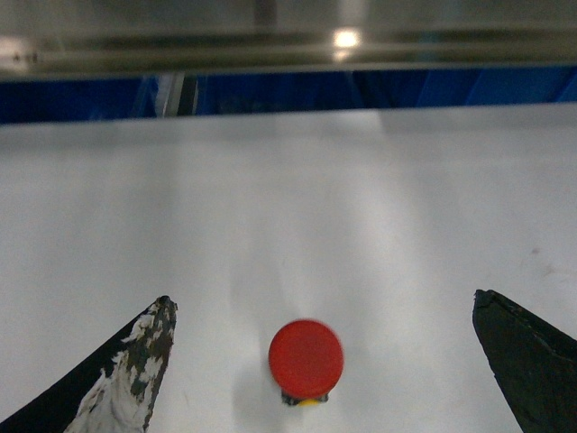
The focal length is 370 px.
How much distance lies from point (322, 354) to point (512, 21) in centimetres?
27.4

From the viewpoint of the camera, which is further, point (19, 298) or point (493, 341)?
point (19, 298)

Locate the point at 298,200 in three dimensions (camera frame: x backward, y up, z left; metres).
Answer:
(-0.314, 0.020, -0.001)

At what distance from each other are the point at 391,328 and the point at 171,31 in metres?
0.26

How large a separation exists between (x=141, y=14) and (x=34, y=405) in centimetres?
24.3

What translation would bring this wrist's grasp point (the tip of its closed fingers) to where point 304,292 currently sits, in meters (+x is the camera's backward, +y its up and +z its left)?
(-0.173, -0.028, 0.004)

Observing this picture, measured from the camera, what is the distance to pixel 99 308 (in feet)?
0.85

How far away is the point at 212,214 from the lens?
303mm

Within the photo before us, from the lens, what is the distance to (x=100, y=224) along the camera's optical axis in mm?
293

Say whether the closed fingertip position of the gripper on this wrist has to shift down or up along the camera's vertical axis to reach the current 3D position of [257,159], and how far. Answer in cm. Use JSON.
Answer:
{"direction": "up", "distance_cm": 8.1}

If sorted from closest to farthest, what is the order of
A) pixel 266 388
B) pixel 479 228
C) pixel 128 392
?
1. pixel 128 392
2. pixel 266 388
3. pixel 479 228

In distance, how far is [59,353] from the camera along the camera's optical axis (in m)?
0.24

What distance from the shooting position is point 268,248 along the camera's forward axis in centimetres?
29.0

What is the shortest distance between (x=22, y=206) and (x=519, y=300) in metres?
0.40

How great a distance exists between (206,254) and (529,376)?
0.777 feet

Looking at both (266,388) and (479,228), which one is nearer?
(266,388)

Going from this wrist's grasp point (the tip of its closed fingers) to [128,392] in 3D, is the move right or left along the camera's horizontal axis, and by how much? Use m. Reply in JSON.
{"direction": "left", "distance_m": 0.044}

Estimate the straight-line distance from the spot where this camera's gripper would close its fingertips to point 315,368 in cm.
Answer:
8.9

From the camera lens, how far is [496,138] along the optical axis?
36.4cm

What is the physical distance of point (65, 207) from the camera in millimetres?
299

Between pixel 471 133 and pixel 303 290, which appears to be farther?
pixel 471 133

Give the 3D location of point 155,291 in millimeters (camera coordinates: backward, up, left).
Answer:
(-268, -50, 104)

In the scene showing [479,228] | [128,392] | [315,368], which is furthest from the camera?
[479,228]

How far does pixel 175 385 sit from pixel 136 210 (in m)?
0.14

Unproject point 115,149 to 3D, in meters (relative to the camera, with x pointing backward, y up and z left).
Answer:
(-0.330, 0.067, 0.164)

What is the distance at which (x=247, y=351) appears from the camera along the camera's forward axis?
0.25 meters

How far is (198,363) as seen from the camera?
0.803ft
